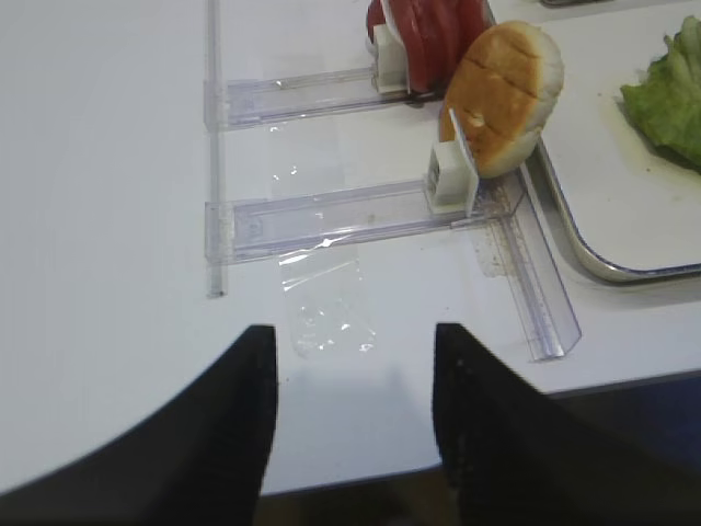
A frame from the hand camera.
<question>How far is it from the fingertips to the slice near [507, 81]?
Options: 44.5 cm | 10.3 cm | 21.4 cm | 92.5 cm</question>
<answer>21.4 cm</answer>
